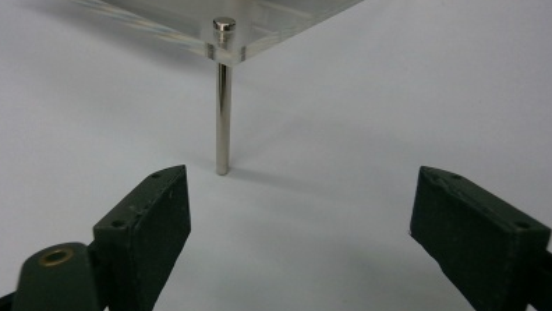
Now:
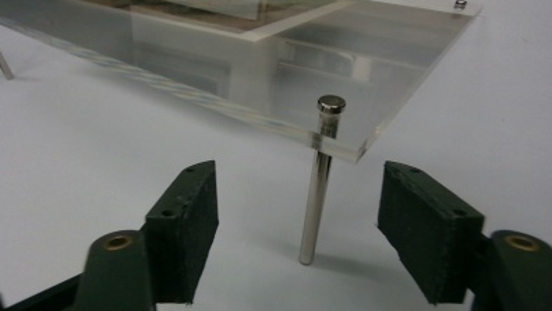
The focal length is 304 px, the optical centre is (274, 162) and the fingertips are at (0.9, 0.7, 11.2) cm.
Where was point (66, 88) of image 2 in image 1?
[10, 21]
